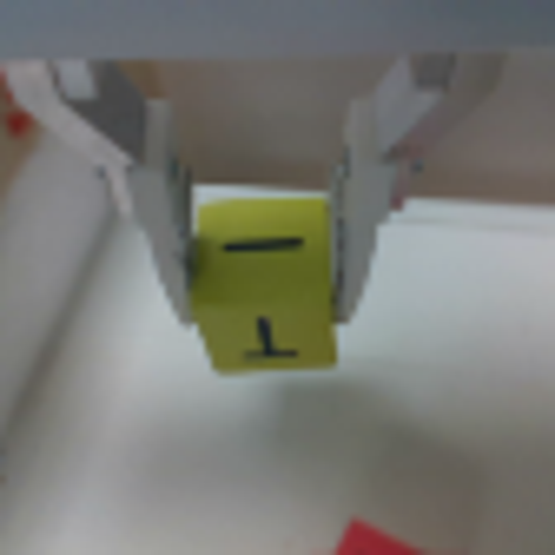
Query: How far into the scene is pixel (274,148), counting from the camera?
Result: 49.9 cm.
Query: Which sits further from the lens, pixel (102,525) or pixel (128,373)?
Result: Pixel (128,373).
Query: Please verify whether the lens is less than 10 cm from pixel (221,479).
Result: No.
Query: Is pixel (313,181) at less than 30 cm from the camera?
Result: No.
Query: Please determine how far apart pixel (313,181) and pixel (221,479) are.
Result: 32.5 cm.
